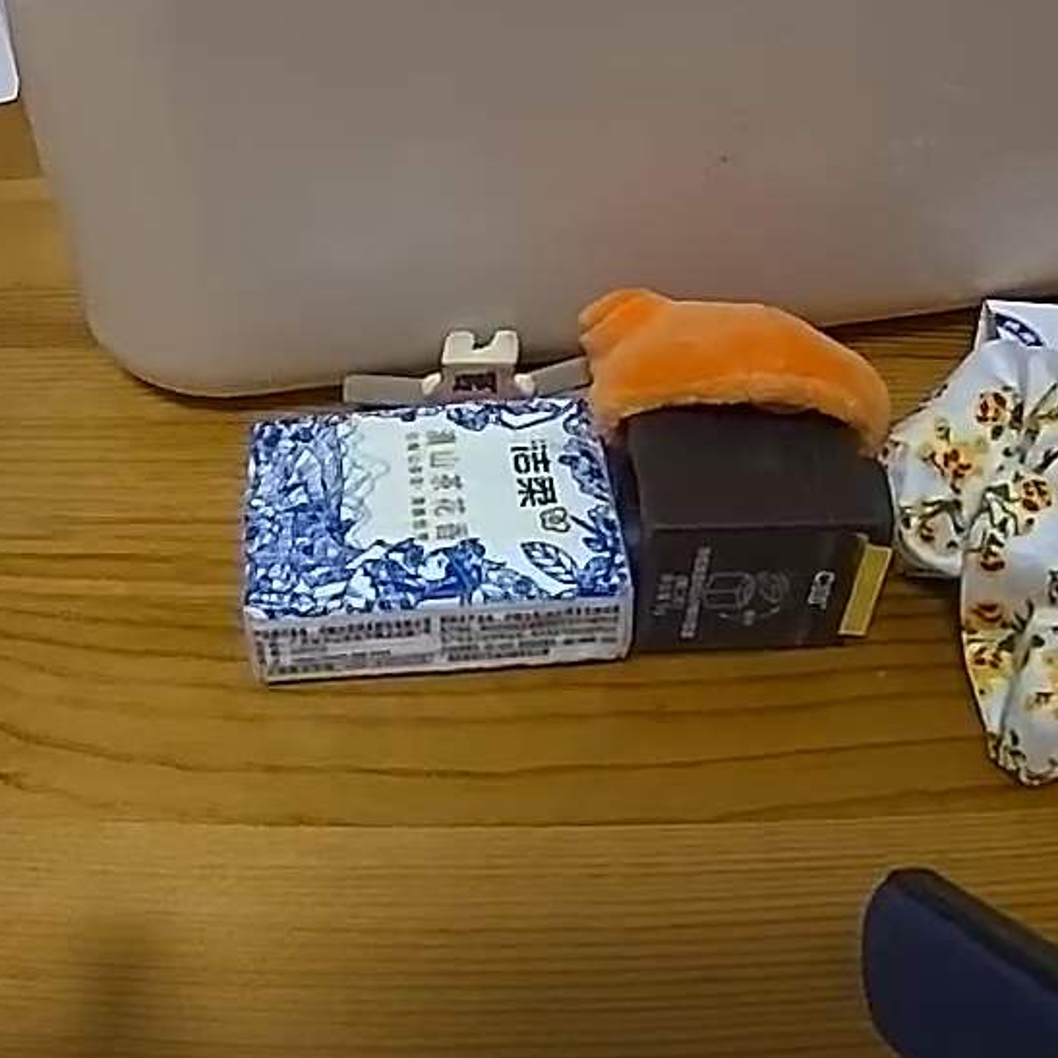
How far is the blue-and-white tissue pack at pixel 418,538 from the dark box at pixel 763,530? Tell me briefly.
Straight line: 5.7 centimeters.

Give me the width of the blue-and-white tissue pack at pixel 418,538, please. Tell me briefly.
Just about 6.3 centimeters.

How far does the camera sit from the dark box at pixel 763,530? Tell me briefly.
23.2 centimeters from the camera.

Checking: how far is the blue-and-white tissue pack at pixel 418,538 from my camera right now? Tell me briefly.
Looks like 24.2 centimeters.

